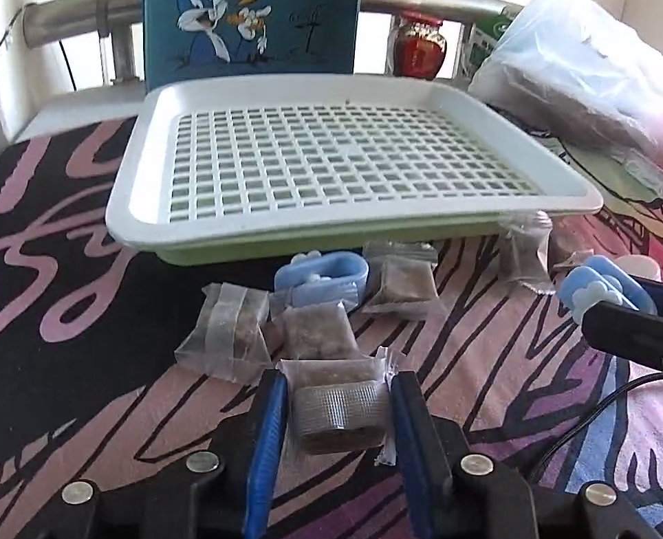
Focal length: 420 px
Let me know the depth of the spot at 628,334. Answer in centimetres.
12.2 centimetres
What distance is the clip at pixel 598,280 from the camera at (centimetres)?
14.4 centimetres
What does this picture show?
A gripper with blue-lined jaws is at a small clear packet on a patterned cloth, with more packets, blue flower-decorated clips and a white basket-like tray nearby.
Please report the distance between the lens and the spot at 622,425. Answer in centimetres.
15.4 centimetres
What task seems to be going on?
Picking up a small packet
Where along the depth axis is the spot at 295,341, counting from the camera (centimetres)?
16.4 centimetres
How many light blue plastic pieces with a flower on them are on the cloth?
There are two.
